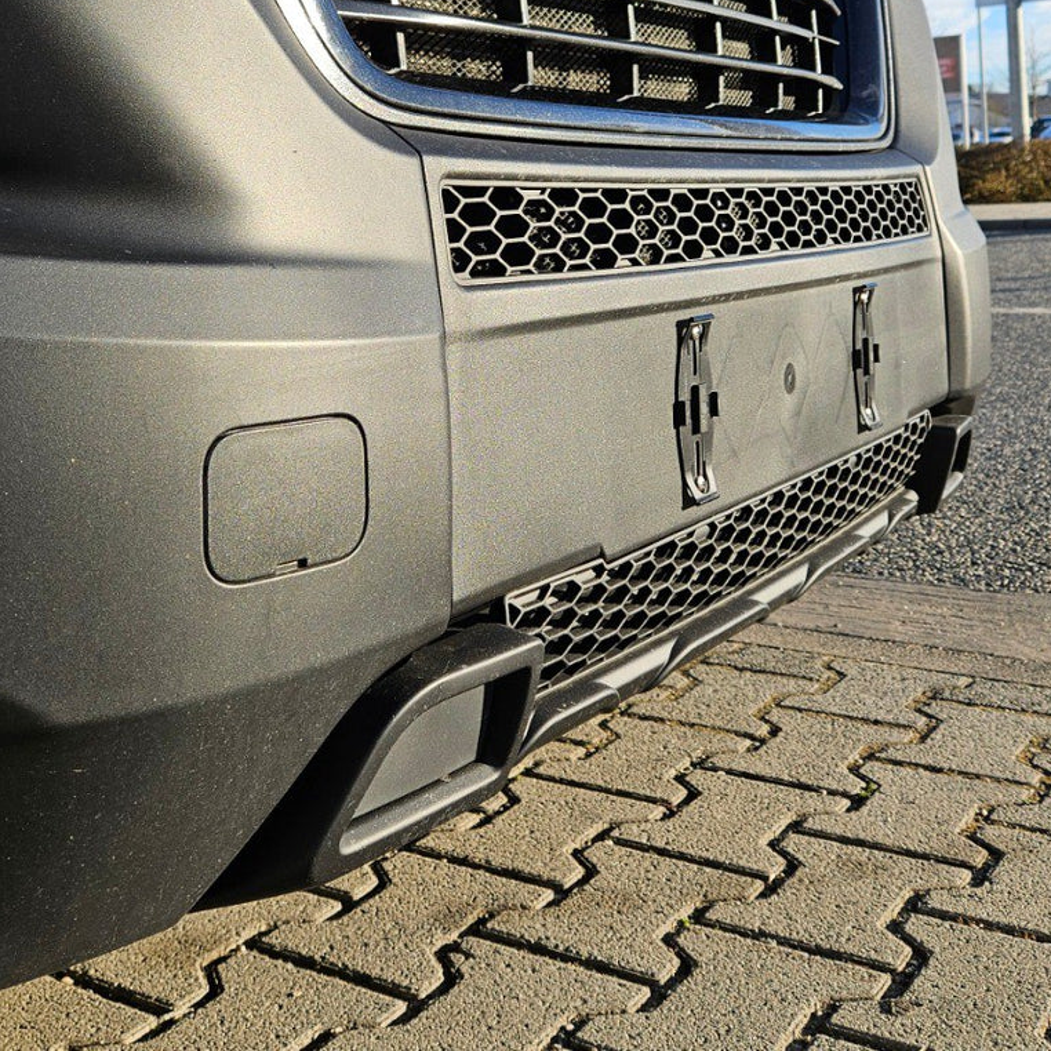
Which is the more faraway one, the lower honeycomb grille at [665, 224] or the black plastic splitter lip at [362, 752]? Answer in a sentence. The lower honeycomb grille, it's more distant.
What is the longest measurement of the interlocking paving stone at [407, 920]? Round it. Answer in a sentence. My estimate is 24 cm.
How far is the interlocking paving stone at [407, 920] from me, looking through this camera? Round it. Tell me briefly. Roughly 199 cm.
